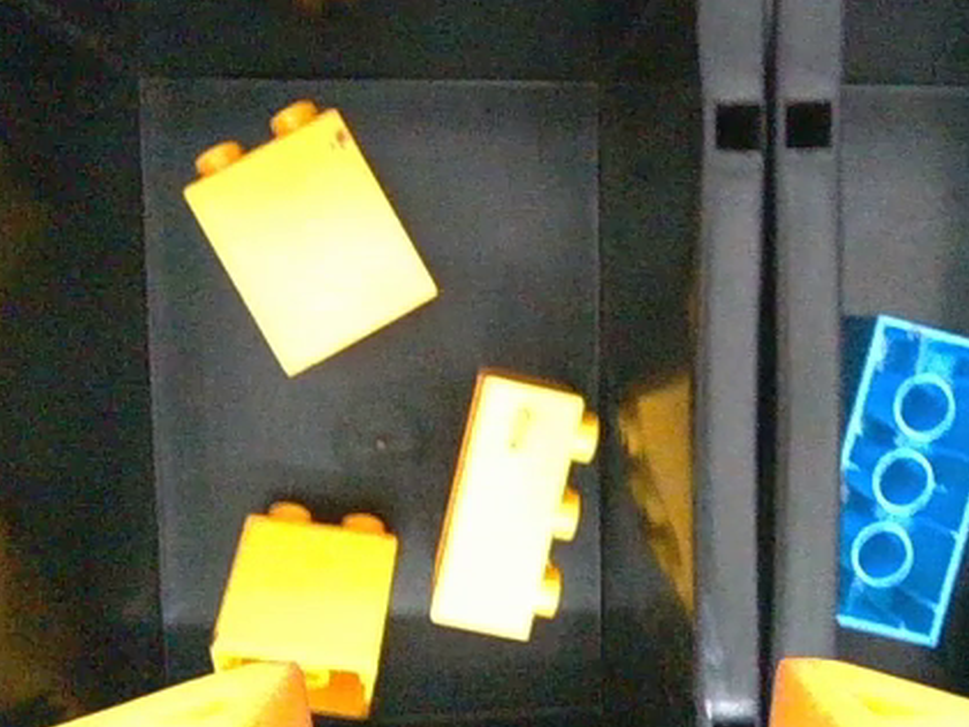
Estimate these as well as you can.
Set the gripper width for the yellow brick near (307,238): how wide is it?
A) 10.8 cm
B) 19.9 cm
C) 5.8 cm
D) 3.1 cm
D)
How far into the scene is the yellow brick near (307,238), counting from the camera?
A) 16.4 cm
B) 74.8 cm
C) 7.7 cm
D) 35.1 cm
A)
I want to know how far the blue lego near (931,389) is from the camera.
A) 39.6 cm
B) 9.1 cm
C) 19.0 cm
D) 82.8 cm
C)
